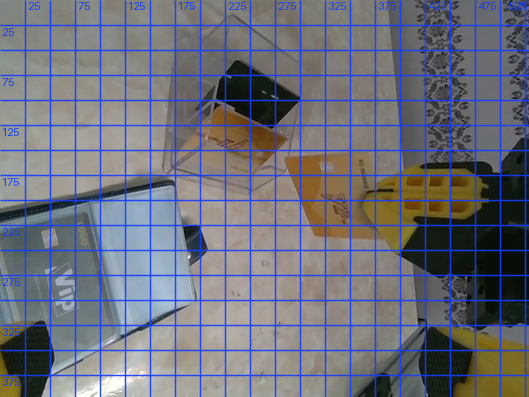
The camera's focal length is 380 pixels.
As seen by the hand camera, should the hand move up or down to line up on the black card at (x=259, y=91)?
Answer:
Up.
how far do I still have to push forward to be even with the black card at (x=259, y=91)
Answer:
Roughly 25.8 centimetres.
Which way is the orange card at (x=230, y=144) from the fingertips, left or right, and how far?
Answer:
0.5 centimetres to the left.
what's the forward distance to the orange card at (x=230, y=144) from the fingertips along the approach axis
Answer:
Roughly 24.3 centimetres.
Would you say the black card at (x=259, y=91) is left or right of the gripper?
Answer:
Right.
